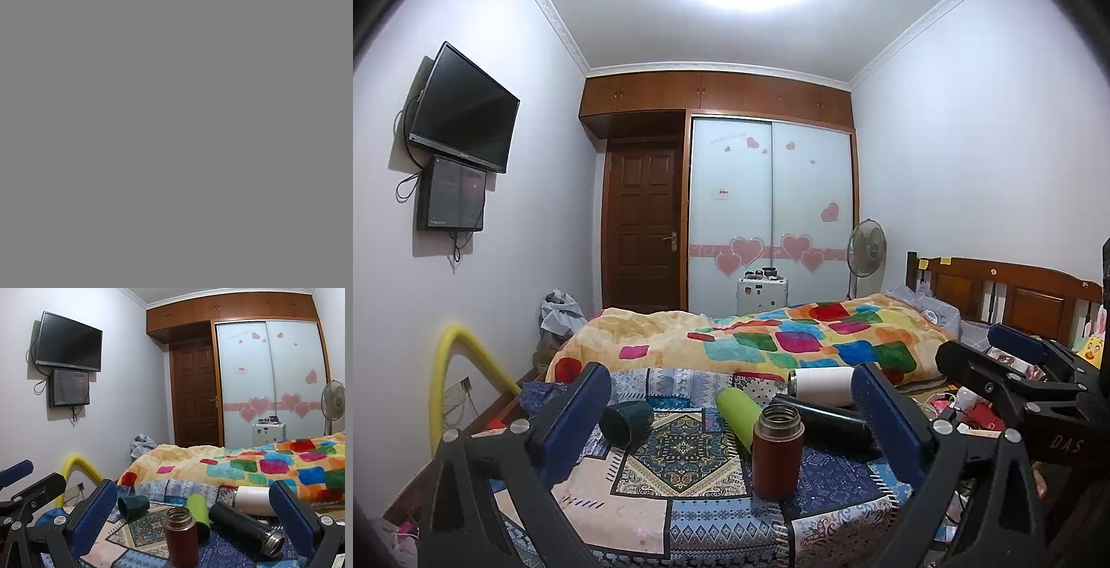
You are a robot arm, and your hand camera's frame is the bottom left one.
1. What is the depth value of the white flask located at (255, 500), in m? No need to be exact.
0.41 meters.
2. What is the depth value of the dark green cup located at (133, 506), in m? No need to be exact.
0.49 meters.
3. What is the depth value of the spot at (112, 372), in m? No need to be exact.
1.88 meters.
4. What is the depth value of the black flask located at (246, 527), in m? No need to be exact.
0.32 meters.
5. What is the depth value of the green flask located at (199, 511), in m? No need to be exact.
0.41 meters.
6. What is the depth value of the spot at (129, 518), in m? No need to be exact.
0.48 meters.
